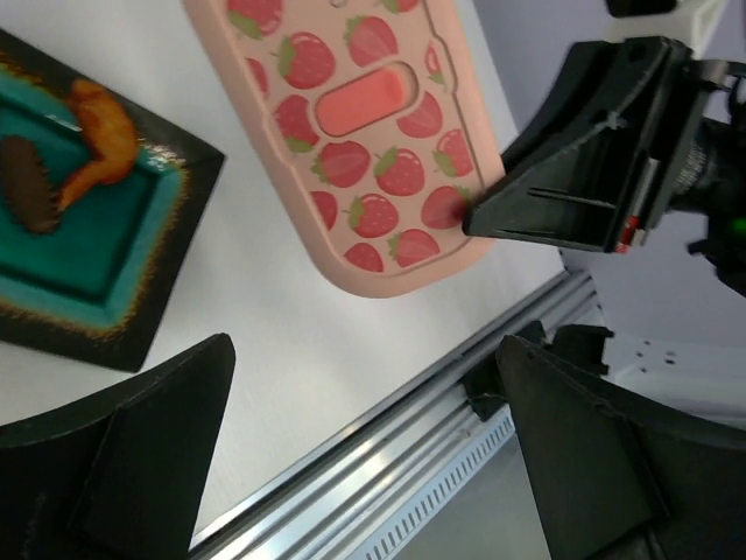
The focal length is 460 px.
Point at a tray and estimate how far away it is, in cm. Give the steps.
Pixel: (356, 96)
Opposite edges: (265, 162), (471, 64)
Size in pixels = sqrt((471 - 265)**2 + (162 - 64)**2) = 228 px
Real size ~ 10.0 cm
Depth = focal length * real size / size in pixels = 460 * 10.0 / 228 = 20.2 cm
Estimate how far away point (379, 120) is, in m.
0.200
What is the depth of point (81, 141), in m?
0.355
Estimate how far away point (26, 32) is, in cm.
35.2
